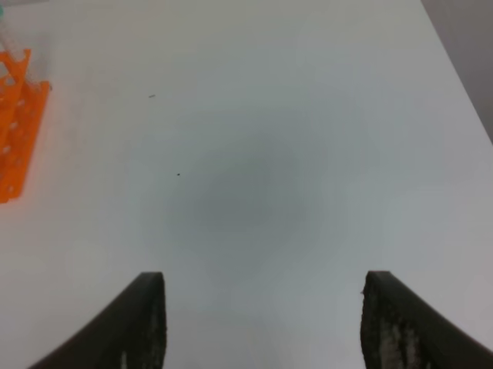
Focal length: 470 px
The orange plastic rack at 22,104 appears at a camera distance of 51.5 cm.
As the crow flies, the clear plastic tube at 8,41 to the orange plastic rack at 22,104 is 6.5 cm.
